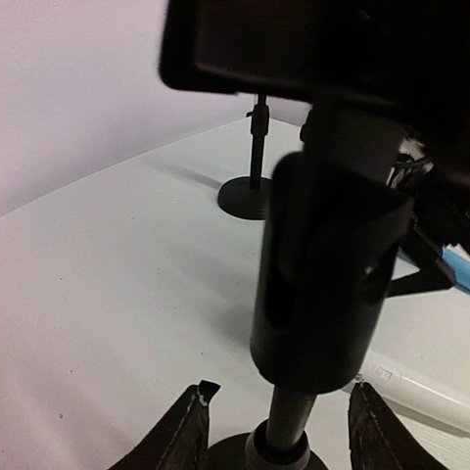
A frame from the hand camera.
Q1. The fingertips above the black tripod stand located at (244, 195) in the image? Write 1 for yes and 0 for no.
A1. 0.

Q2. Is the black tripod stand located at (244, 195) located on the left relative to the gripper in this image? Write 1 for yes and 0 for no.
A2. 1

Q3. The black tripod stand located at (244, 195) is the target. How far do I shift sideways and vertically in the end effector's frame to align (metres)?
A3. 0.054 meters to the left / 0.078 meters down.

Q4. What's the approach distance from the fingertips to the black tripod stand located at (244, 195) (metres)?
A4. Around 0.406 meters.

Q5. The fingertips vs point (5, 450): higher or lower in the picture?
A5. Higher.

